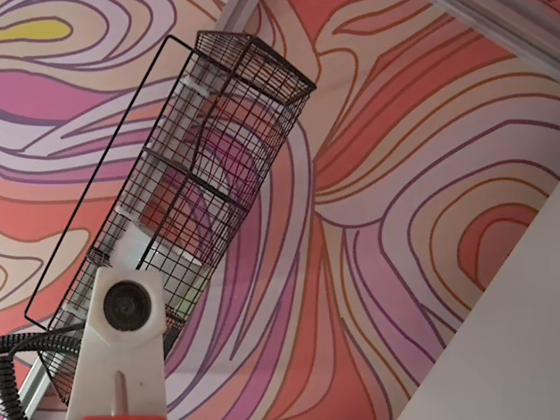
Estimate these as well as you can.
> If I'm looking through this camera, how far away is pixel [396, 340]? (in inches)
26.7 in
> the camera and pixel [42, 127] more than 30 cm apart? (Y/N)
Y
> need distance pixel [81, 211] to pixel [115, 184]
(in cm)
5.3 cm
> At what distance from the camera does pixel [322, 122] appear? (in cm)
66.8 cm
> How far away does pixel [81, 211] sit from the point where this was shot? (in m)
0.614 m
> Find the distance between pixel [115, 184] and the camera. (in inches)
24.4 in
